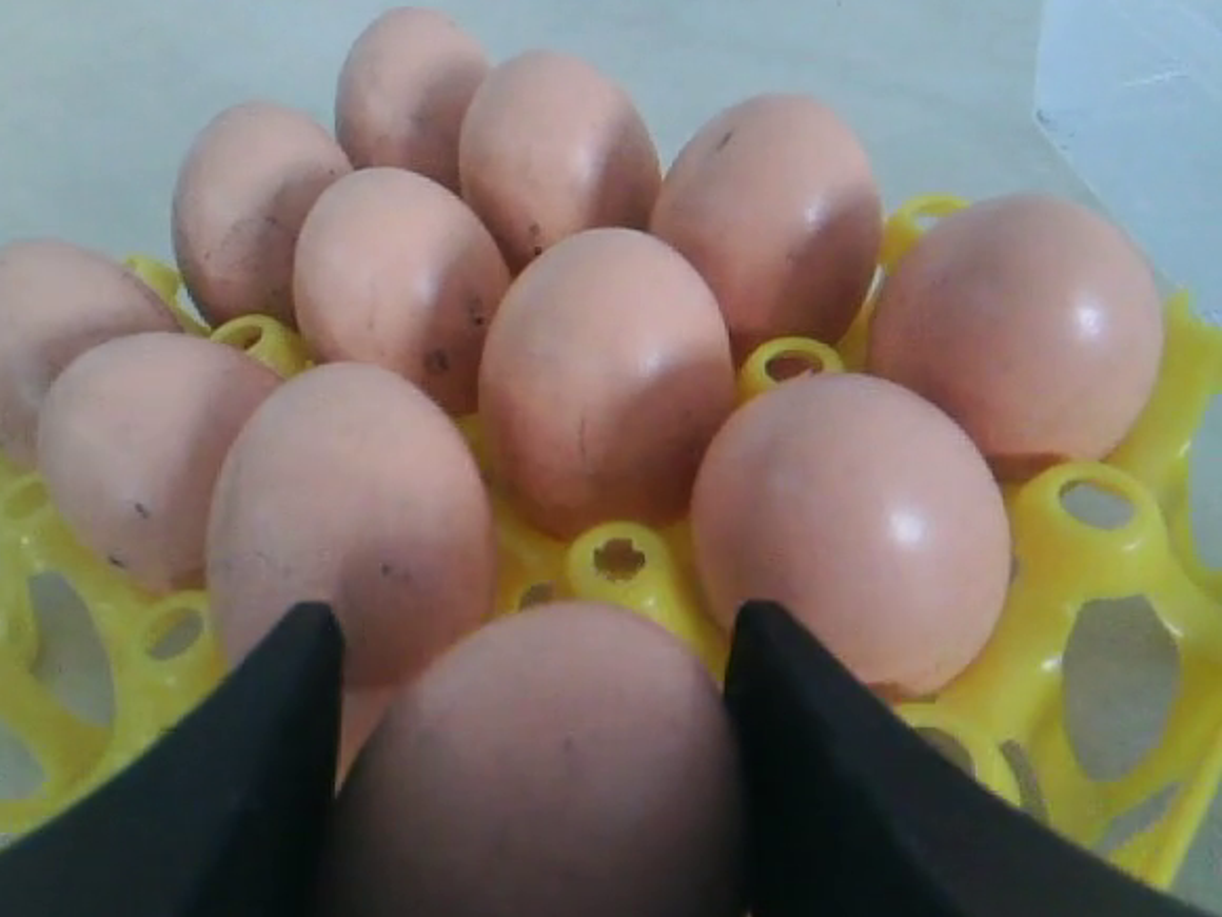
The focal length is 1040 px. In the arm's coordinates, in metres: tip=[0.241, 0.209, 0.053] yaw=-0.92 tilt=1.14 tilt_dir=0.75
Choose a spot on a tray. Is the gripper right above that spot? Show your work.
Tray: at (582, 551)
Where the gripper would land: (539, 675)
Offset right in the image ≈ 0.003 m
Offset up in the image ≈ 0.030 m
Image right, in the arm's axes = (cos(yaw), sin(yaw)) = (cos(-0.92), sin(-0.92)) = (0.606, -0.796)
Image up, in the arm's axes = (-sin(yaw), cos(yaw)) = (0.796, 0.606)
Move = offset right · image right + offset up · image up = 0.003 · (0.606, -0.796) + 0.030 · (0.796, 0.606) = (0.026, 0.016) m
Goal = tip + move = (0.241, 0.209) + (0.026, 0.016) = (0.267, 0.225) m
Length of the move = √(0.026² + 0.016²) = 0.031 m
Lined up (within 0.02 m)? 0.031 ≥ 0.02, so no
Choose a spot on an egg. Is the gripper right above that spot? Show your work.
Egg: at (538, 814)
Where the gripper would land: (539, 675)
Offset right in the image ≈ 0.004 m
Offset up in the image ≈ -0.024 m
Image right, in the arm's axes = (cos(yaw), sin(yaw)) = (cos(-0.92), sin(-0.92)) = (0.606, -0.796)
Image up, in the arm's axes = (-sin(yaw), cos(yaw)) = (0.796, 0.606)
Move = offset right · image right + offset up · image up = 0.004 · (0.606, -0.796) + (-0.024) · (0.796, 0.606) = (-0.017, -0.018) m
Goal = tip + move = (0.241, 0.209) + (-0.017, -0.018) = (0.224, 0.191) m
Length of the move = √((-0.017)² + (-0.018)²) = 0.025 m
Lined up (within 0.02 m)? 0.025 ≥ 0.02, so no
